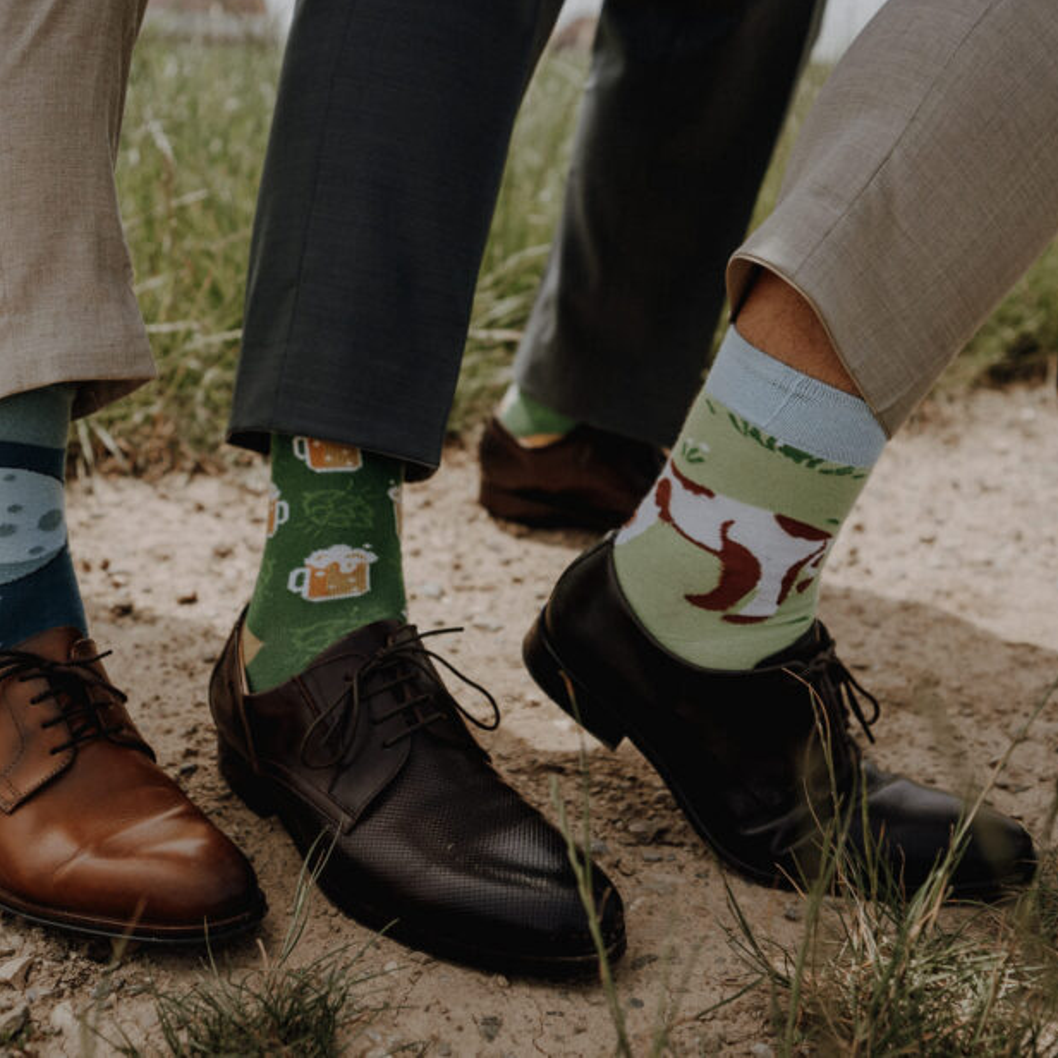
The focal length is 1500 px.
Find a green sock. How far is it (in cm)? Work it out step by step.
Position in the image: (746, 510)
Opposite edges: (682, 658), (806, 376)
Apparent size = √((806 - 682)² + (658 - 376)²) = 308 px
Actual size ≈ 14.8 cm
Distance from the camera = focal length · actual size / apparent size = 1500 · 14.8 / 308 = 72.1 cm
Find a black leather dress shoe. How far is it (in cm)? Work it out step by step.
Position in the image: (756, 747)
Opposite edges: (538, 620), (1007, 888)
Apparent size = √((1007 - 538)² + (888 - 620)²) = 540 px
Actual size ≈ 27.3 cm
Distance from the camera = focal length · actual size / apparent size = 1500 · 27.3 / 540 = 75.8 cm
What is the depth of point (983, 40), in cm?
66.6
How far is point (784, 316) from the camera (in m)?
0.693
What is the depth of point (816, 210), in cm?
67.2
